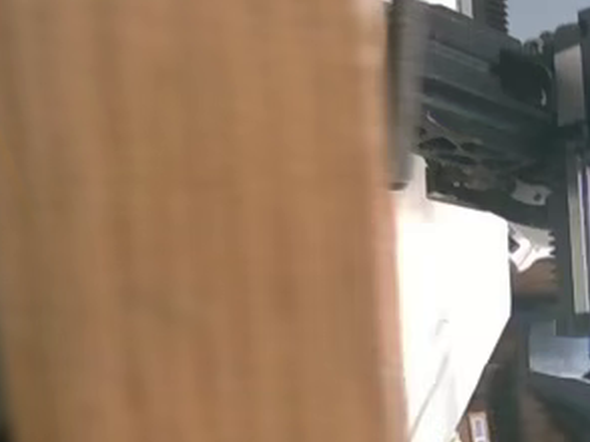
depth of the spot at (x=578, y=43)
20.1 centimetres.
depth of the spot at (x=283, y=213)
5.6 centimetres.
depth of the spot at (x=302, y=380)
5.6 centimetres.
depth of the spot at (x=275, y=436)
5.5 centimetres.
